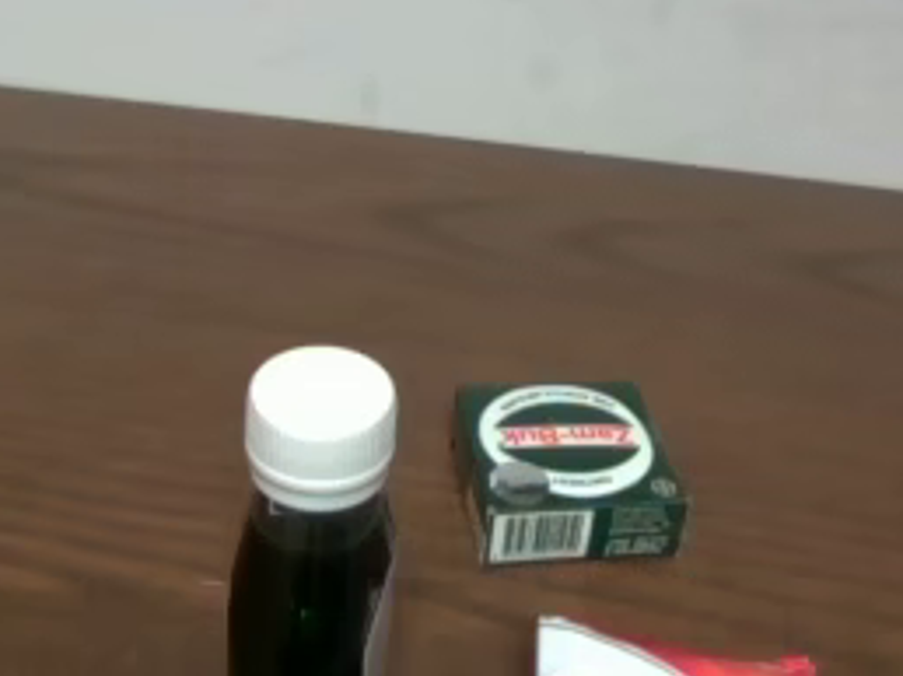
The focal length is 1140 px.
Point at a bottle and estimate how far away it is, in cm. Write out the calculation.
Pixel: (313, 572)
Edge pixels: (231, 578), (388, 591)
Apparent size = √((388 − 231)² + (591 − 578)²) = 158 px
Physical size ≈ 3.3 cm
Distance = focal length × physical size ÷ apparent size = 1140 × 3.3 ÷ 158 = 23.8 cm
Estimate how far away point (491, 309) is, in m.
0.474
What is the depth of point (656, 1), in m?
0.565
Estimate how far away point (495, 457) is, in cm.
35.1
